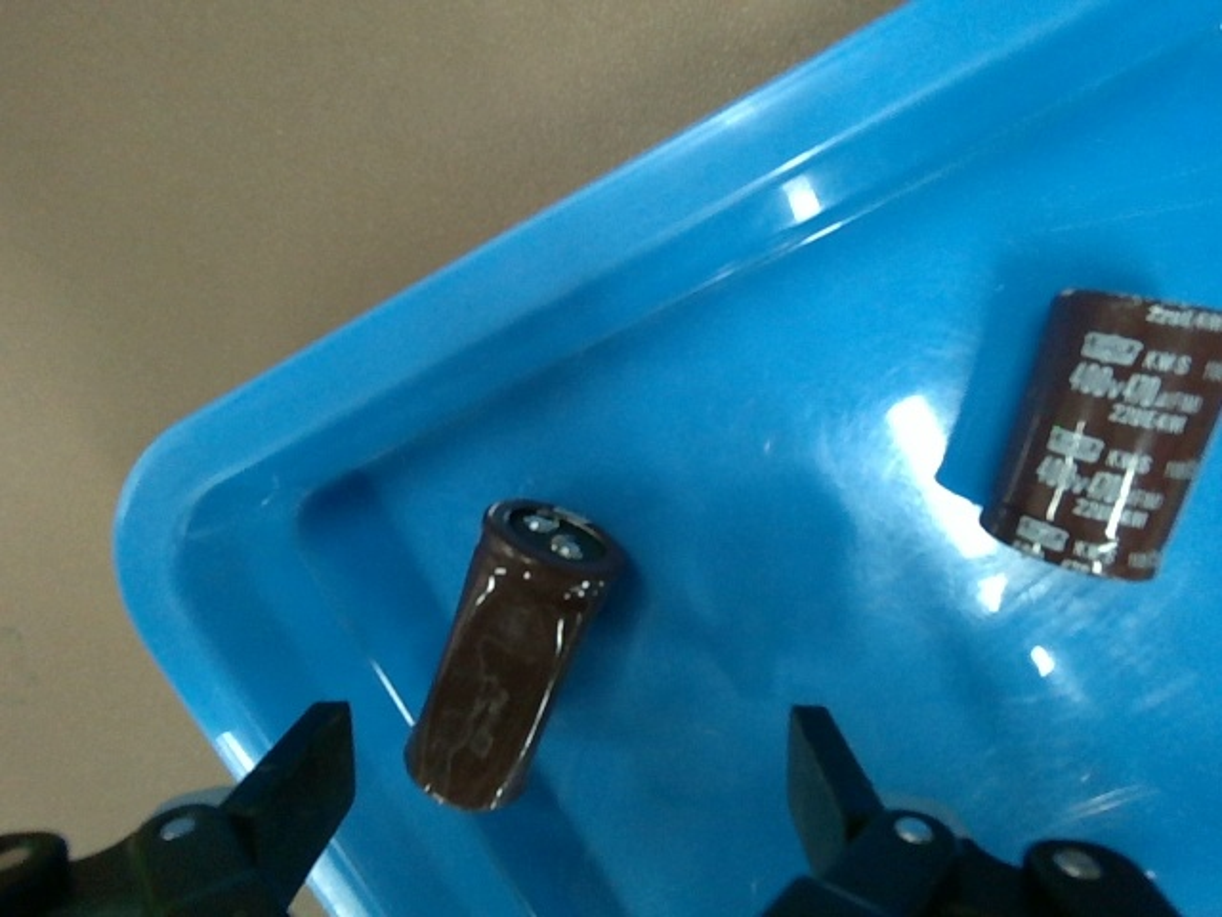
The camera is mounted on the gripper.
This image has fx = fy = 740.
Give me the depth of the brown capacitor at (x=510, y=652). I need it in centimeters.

It's about 14.3 cm away.

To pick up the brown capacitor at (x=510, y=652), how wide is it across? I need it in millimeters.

Just about 23 mm.

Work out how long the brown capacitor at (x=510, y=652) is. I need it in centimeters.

Estimated 6.5 cm.

